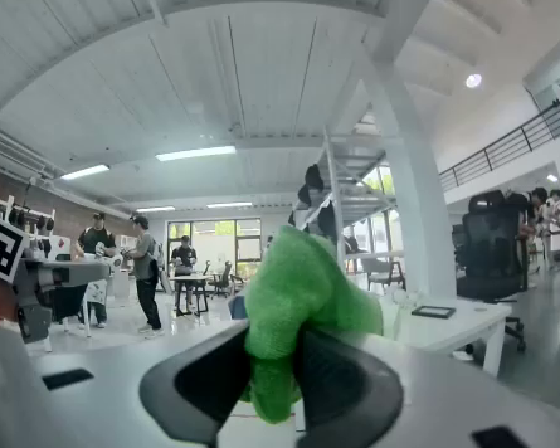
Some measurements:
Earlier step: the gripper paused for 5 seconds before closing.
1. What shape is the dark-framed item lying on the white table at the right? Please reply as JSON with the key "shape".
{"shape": "rectangular"}
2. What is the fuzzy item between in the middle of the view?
Between the two black gripper fingers
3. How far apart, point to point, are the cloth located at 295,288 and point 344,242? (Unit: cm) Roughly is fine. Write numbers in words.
one hundred fifteen centimetres
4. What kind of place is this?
It is a bright, open indoor workspace with a high white ceiling, tables and people working.
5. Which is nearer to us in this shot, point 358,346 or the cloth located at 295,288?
point 358,346
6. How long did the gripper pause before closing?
The gripper paused for 5 seconds before closing.
